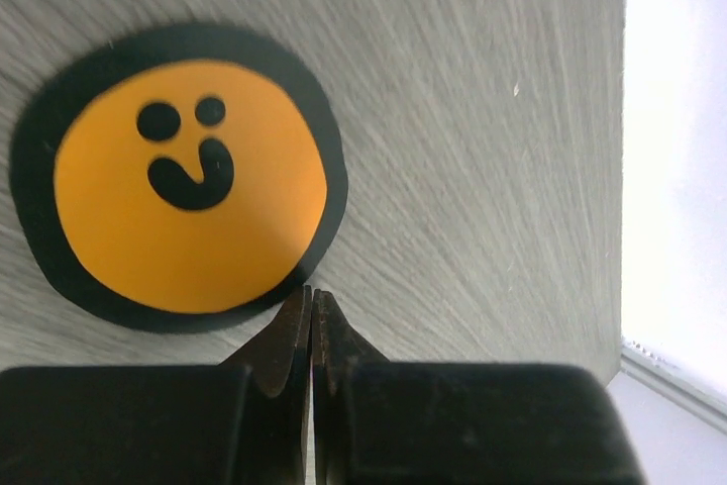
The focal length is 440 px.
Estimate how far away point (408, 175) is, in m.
0.157
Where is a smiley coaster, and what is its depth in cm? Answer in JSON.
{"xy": [179, 172], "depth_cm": 10.4}
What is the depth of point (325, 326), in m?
0.104
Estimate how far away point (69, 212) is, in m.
0.093
